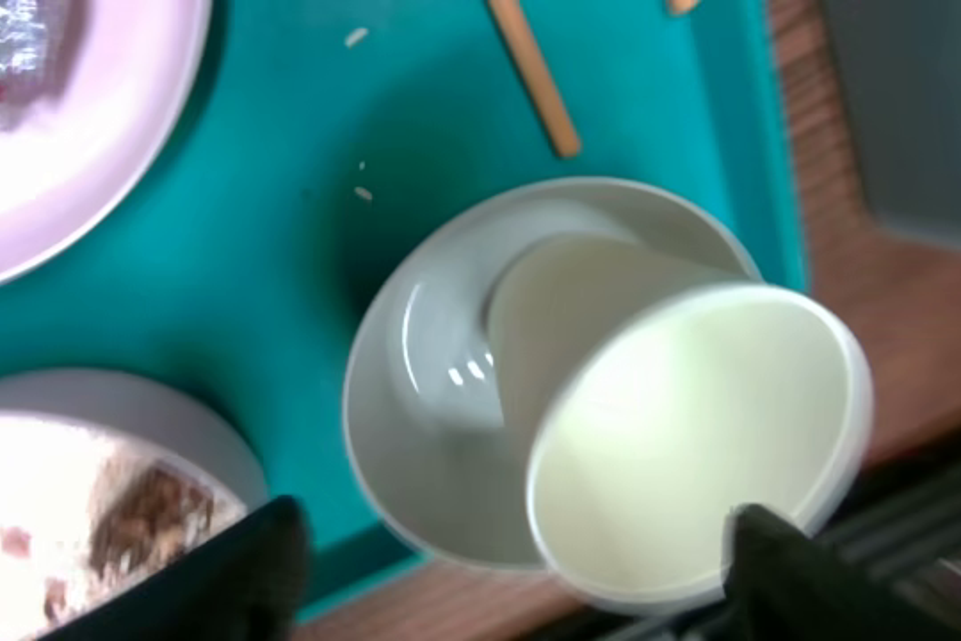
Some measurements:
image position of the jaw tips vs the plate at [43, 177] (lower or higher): lower
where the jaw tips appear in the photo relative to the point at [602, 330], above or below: below
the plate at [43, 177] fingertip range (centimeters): 14.3
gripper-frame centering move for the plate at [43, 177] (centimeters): 11.7 left, 4.2 up
